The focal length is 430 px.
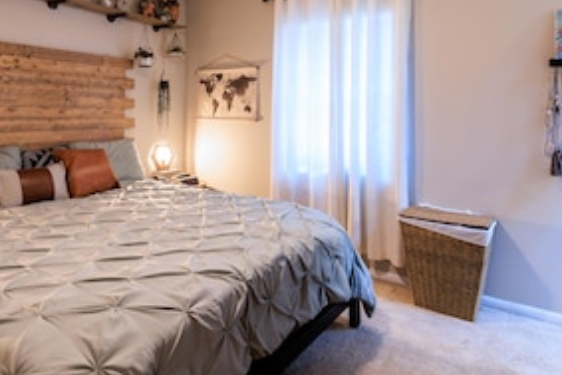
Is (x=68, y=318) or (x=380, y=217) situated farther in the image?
(x=380, y=217)

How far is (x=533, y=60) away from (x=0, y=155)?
367 centimetres

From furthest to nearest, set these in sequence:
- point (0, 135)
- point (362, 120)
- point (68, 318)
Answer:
1. point (362, 120)
2. point (0, 135)
3. point (68, 318)

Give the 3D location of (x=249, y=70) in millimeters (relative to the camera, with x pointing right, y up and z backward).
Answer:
(-347, 1198, -4163)

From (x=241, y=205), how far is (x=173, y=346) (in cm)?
151

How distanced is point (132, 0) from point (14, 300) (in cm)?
335

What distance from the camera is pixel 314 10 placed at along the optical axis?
368 cm

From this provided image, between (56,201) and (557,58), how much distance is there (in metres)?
3.40

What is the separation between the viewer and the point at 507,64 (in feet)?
10.1

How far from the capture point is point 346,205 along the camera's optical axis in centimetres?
383

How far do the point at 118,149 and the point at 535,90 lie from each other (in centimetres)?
315

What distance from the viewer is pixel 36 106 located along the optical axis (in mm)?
3196

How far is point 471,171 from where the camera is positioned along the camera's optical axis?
3.34 m

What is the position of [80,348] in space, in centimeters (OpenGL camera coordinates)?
(-60, -45, -130)

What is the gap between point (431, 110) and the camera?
338cm

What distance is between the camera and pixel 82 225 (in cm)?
239

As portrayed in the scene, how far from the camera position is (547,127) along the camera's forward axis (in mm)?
3033

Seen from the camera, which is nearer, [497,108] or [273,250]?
[273,250]

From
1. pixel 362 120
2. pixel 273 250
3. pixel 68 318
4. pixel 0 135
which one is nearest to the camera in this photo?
pixel 68 318

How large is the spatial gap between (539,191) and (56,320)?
297 cm

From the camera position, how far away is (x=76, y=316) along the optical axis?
4.71 ft

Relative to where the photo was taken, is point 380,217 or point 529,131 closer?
point 529,131

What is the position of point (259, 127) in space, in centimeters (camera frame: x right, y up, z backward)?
(-26, 63, -427)
